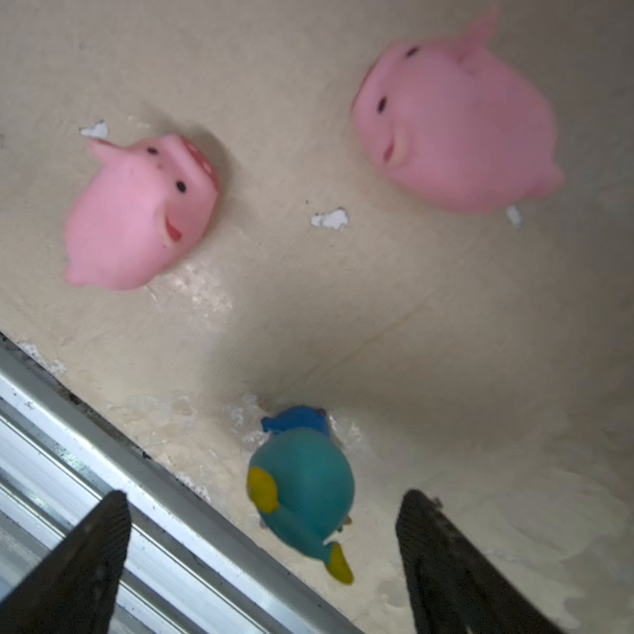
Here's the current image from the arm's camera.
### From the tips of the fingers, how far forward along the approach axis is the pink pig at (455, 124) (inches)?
Something like 1.0 inches.

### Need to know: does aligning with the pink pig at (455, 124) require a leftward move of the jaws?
Nope.

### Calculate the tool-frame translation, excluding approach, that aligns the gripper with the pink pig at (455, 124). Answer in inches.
Go 1.7 inches to the right and 3.4 inches up.

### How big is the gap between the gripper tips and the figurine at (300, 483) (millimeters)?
That's about 16 millimeters.

